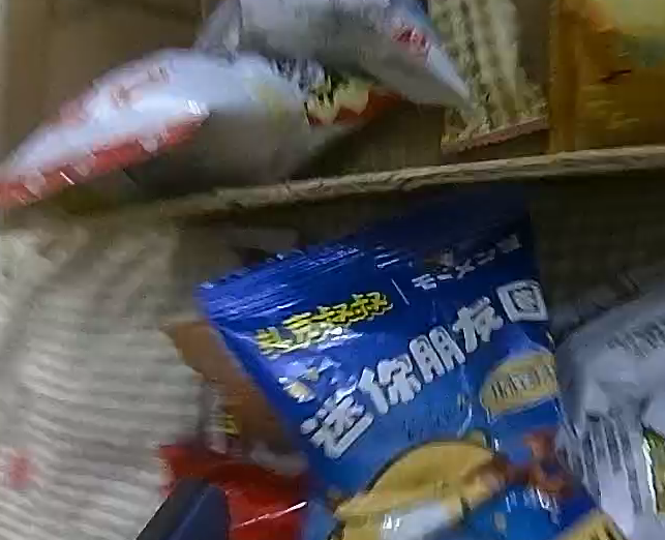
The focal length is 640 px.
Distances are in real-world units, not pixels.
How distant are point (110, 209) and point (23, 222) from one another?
4.6 centimetres

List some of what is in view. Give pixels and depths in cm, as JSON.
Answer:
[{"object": "blue snack bag", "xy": [434, 480], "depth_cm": 11.2}]

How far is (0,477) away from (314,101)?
0.869 feet

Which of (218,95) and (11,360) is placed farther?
(11,360)

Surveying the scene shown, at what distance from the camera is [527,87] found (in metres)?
0.181

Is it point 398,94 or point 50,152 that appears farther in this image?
point 398,94

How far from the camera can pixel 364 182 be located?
115 mm

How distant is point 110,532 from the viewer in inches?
9.40

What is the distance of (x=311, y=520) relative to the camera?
0.400ft

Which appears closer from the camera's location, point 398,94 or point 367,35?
point 367,35

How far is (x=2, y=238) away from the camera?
374 mm

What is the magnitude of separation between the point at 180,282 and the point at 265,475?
4.04 inches

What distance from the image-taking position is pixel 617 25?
123 mm

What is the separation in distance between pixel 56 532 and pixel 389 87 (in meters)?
0.243

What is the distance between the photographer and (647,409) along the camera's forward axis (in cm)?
12.2

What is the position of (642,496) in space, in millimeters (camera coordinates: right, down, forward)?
(64, 48, 118)

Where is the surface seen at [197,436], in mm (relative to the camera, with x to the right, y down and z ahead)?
(-50, 58, 220)

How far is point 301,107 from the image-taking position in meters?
0.176
